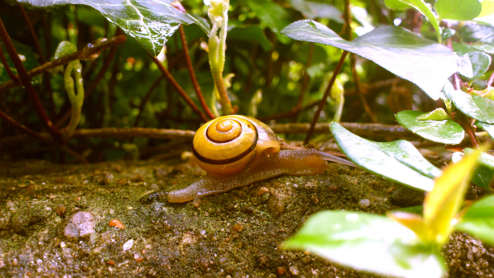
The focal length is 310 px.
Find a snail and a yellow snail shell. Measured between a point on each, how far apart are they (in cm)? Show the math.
Snail: pixel (244, 157), depth: about 7.4 cm
Yellow snail shell: pixel (232, 144), depth: about 7.3 cm
Offset across the image: about 0.4 cm
Depth offset = 7.4 - 7.3 = 0.1 cm
Total distance = sqrt(offset across the image^2 + depth offset^2) = sqrt(0.4^2 + 0.1^2) = 0.4 cm
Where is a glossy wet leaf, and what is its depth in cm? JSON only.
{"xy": [389, 52], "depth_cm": 6.4}
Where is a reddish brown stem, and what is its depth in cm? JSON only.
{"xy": [326, 95], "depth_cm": 8.3}
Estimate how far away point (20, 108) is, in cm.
10.5
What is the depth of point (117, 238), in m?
0.057
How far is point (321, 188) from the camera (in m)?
0.065
